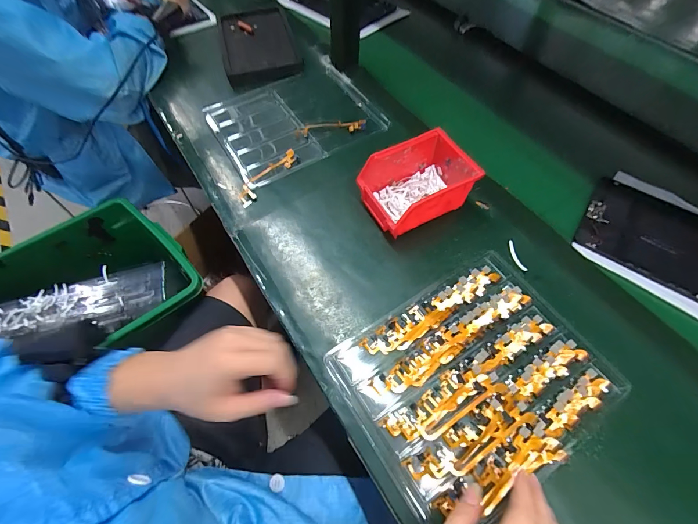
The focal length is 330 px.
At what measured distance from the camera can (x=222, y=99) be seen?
2.130 ft

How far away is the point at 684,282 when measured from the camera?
45.2cm

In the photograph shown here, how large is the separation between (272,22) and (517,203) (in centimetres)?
70.3

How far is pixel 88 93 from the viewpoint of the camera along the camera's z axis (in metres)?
0.638

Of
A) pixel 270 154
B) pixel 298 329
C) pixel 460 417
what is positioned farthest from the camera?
pixel 270 154

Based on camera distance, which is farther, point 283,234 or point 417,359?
point 283,234

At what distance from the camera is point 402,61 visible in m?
0.860

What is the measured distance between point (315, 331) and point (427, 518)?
218mm

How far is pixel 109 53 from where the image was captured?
2.102ft

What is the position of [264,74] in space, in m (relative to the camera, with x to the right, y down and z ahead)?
(-0.174, -0.386, 0.686)

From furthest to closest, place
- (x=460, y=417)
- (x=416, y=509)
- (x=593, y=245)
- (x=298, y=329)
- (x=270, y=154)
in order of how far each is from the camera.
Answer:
(x=270, y=154) → (x=593, y=245) → (x=298, y=329) → (x=460, y=417) → (x=416, y=509)

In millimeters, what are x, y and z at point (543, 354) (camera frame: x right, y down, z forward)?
(228, 108, 391)

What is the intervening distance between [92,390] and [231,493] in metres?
0.202

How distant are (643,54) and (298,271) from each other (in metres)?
1.112

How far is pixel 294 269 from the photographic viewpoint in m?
0.460

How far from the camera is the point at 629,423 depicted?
36.7cm

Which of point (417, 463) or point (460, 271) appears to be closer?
point (417, 463)

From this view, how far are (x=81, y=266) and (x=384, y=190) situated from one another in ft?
2.302

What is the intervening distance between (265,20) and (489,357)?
0.877 metres

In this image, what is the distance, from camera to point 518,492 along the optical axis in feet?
0.917

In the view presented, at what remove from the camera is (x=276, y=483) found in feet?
1.445

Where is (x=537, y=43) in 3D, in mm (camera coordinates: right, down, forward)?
(579, -670, 1022)

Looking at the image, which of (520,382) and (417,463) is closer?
(417,463)
